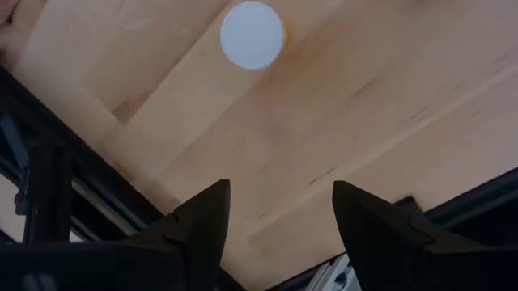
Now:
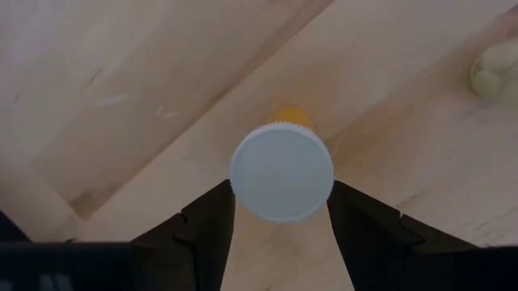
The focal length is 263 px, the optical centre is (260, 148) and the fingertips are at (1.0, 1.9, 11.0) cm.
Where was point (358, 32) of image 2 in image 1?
out of view
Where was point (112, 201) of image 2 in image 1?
[143, 109]
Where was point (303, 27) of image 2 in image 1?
out of view
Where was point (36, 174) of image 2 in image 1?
[86, 90]
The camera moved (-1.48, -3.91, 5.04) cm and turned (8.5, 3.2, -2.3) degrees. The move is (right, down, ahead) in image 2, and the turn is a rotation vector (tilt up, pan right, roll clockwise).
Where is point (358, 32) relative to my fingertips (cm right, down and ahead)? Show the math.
Same point in image 1: out of view, so can't triangulate
Estimated depth ~ 12.4 cm
Right of the camera = (x - centre x) * depth / focal length = (358 - 260) * 12.4 / 263 = 4.6 cm
Down from the camera = (y - centre y) * depth / focal length = (32 - 148) * 12.4 / 263 = -5.5 cm
Offset = (right, down, depth) - fingertips = (4.6, -5.5, 12.4) - (1.0, 1.9, 11.0) = (3.6, -7.4, 1.4) cm
Between the fingers? no
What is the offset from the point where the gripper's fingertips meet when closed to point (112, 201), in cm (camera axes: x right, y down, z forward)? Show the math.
Same point in image 1: (143, 109)
Lens distortion: small
Corrected for the turn = (143, 109) rotated by (-8.5, -3.2, 2.3) degrees = (127, 143)
Parallax in y = 143 - 201 = -58 px
Pixels from centre = 143 - 148 = -5 px
Depth = (focal length * move down - pixels from centre * move ahead) / parallax = (263 * (-3.91) - (-5) * 5.04) / (-58) = (-1028.33 - (-25.2)) / (-58) = -1003.13 / (-58) = 17.3 cm
Right of the camera = (x - centre x) * depth / focal length = (112 - 260) * 17.3 / 263 = -9.7 cm
Down from the camera = (y - centre y) * depth / focal length = (201 - 148) * 17.3 / 263 = 3.5 cm
Offset = (right, down, depth) - fingertips = (-9.7, 3.5, 17.3) - (1.0, 1.9, 11.0) = (-10.7, 1.6, 6.3) cm
Between the fingers? no
